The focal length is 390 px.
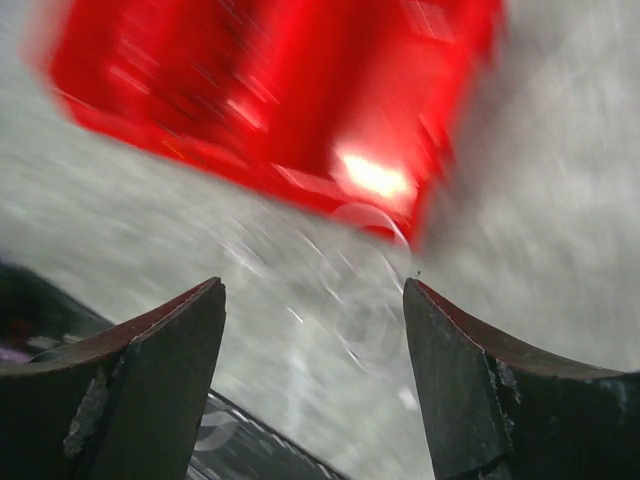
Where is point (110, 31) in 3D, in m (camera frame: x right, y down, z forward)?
(-0.210, -0.199, 0.375)

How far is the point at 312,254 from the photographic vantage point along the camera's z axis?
312mm

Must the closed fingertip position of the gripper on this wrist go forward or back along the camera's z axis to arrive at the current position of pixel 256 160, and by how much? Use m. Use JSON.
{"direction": "forward", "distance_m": 0.122}

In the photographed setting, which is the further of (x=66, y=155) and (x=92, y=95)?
(x=66, y=155)

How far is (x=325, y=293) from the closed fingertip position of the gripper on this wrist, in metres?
0.157

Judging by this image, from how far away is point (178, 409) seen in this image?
4.04 inches

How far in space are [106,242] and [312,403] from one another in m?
0.267

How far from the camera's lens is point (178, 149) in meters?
0.322

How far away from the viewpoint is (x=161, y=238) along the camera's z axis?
37.2cm

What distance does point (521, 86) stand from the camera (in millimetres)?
267

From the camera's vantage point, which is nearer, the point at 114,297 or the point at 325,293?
the point at 325,293

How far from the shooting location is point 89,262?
406 mm

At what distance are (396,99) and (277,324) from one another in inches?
7.82

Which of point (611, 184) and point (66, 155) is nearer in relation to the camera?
point (611, 184)

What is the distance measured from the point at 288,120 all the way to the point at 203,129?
12.4 cm

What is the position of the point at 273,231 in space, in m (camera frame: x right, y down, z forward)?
(-0.045, -0.005, 0.327)

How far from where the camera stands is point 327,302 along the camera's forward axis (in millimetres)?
303

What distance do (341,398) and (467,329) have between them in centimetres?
22.2

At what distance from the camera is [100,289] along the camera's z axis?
1.298ft

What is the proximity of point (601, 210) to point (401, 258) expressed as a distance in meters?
0.129

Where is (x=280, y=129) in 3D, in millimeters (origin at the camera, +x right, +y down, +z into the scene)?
(-32, -74, 268)

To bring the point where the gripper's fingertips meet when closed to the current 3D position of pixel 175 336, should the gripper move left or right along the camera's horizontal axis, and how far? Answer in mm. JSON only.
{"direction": "left", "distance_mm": 34}

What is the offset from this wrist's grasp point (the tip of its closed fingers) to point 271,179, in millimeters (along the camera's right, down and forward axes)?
(-35, -60, 130)

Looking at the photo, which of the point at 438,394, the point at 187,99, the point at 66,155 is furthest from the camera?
the point at 66,155

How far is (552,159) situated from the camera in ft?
0.838

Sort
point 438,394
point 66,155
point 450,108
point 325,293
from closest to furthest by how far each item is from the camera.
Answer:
point 438,394 < point 450,108 < point 325,293 < point 66,155

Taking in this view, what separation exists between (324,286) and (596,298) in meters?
0.180
